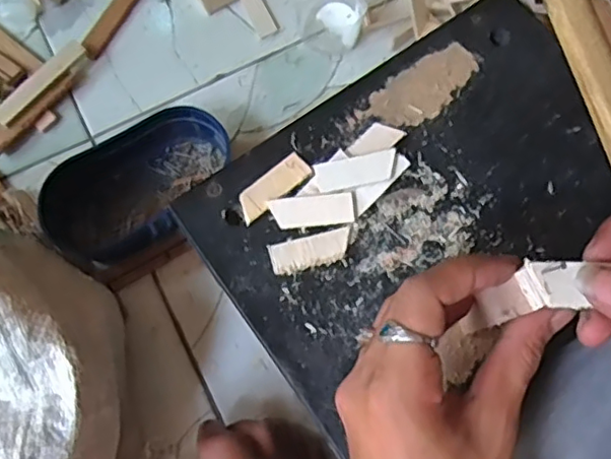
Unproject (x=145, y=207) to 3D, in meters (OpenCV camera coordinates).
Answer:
(-0.134, -0.018, 0.519)

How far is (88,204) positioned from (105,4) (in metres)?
0.208

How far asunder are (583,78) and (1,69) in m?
0.485

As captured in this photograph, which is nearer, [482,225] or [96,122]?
[482,225]

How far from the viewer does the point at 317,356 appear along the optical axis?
0.356 m

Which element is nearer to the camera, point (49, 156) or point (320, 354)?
point (320, 354)

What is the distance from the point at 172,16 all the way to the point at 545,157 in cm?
36.4

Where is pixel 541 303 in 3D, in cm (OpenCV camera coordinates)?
(10.0, 3.1, 26.3)

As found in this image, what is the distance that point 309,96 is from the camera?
1.809 ft

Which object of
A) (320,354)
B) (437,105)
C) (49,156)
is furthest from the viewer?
(49,156)

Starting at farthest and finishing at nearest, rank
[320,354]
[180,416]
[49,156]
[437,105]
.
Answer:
[49,156], [180,416], [437,105], [320,354]

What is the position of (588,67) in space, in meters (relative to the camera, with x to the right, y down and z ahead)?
(0.118, -0.068, 0.260)

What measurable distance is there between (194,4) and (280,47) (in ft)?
0.299

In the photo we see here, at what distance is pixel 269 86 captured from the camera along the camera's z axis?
1.820ft

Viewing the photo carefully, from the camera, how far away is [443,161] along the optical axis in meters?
0.390

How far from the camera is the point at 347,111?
40.2 cm

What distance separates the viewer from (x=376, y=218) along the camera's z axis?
0.380 metres

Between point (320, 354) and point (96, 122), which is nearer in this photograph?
point (320, 354)

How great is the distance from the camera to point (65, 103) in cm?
55.2

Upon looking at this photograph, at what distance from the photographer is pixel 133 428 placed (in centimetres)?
46.4

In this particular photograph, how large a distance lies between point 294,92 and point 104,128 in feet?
0.565

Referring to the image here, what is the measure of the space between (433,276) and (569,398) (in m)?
0.171

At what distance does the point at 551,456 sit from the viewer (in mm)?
356
